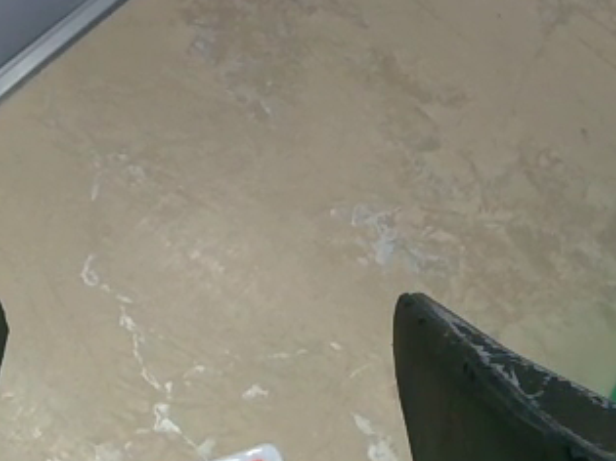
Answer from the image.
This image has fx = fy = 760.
Depth reading at pixel <532, 81>, in millimetres? Number only. 526
Depth reading at pixel <386, 256>, in millimetres? Number only. 450
Depth reading at pixel <163, 366>, in millimetres? Number only. 395
Depth reading at pixel <94, 284>, in millimetres? Number only. 402
Depth reading at pixel <390, 258>, in millimetres? Number only. 450
Depth reading at pixel <65, 323>, in millimetres? Number only. 390
